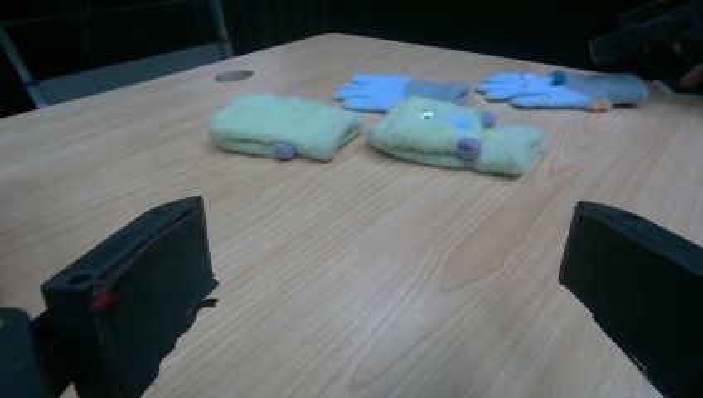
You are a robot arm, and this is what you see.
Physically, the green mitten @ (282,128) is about 11 cm in length.
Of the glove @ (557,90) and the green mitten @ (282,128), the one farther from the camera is the glove.
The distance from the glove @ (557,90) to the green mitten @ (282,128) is 25 cm.
